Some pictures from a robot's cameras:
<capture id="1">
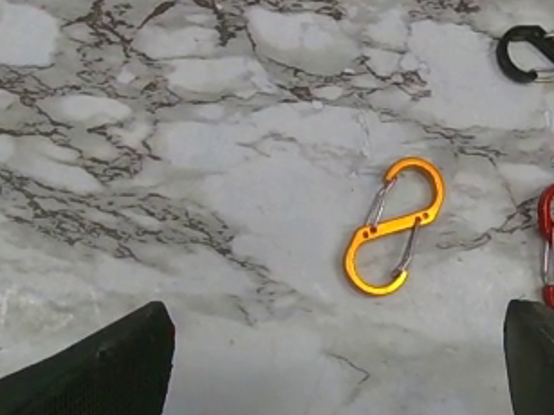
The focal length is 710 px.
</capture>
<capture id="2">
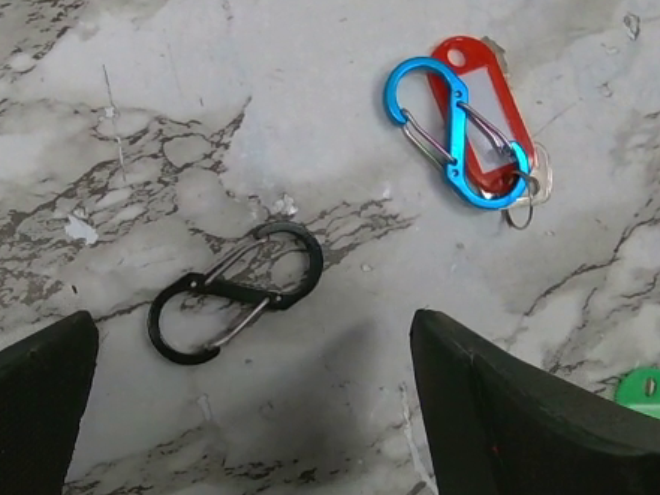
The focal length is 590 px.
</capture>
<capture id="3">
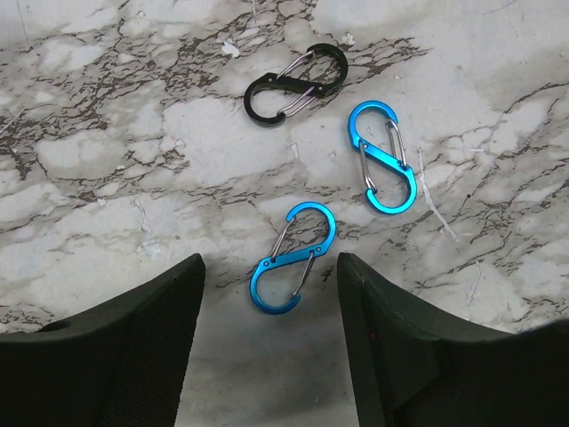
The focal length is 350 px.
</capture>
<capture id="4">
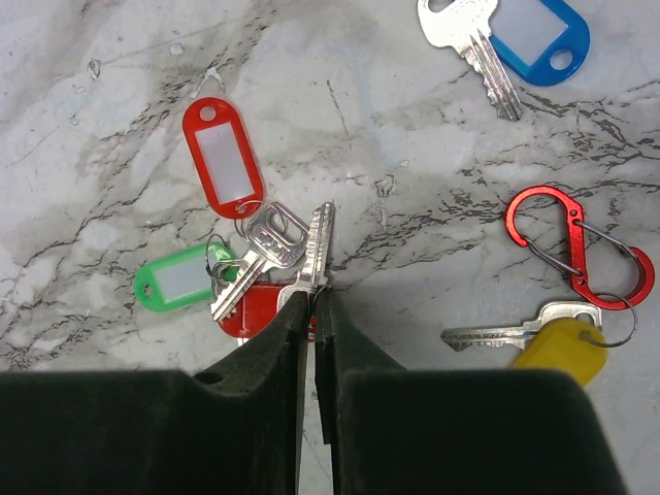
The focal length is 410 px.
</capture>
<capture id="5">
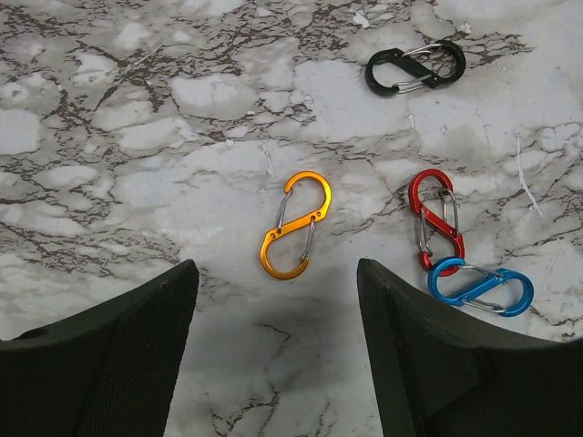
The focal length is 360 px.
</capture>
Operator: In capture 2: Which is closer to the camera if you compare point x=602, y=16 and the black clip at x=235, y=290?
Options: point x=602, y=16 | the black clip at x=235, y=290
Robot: the black clip at x=235, y=290
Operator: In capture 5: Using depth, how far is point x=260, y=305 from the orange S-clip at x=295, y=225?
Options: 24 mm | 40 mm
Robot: 40 mm
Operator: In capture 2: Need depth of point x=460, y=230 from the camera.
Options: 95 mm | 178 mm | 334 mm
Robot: 178 mm
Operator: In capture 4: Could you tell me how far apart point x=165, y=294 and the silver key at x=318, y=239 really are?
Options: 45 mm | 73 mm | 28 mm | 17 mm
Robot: 73 mm
